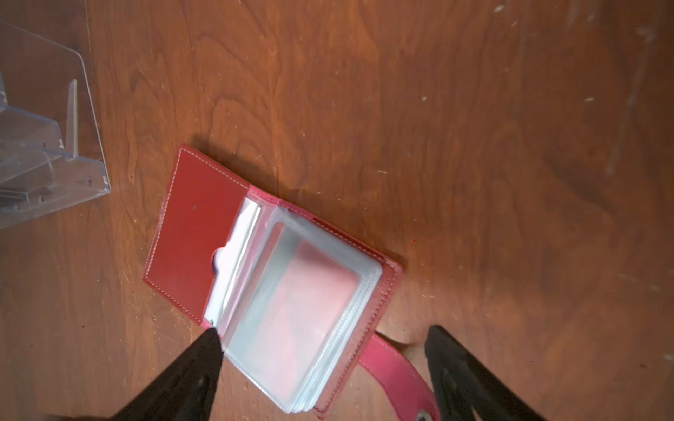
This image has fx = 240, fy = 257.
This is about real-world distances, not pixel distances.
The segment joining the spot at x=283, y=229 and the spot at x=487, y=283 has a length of 110 mm.
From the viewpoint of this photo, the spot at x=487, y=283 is 121 mm away.
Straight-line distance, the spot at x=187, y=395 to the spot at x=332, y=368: 90 mm.
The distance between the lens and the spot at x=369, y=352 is 139 mm.
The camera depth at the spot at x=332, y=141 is 137 mm.
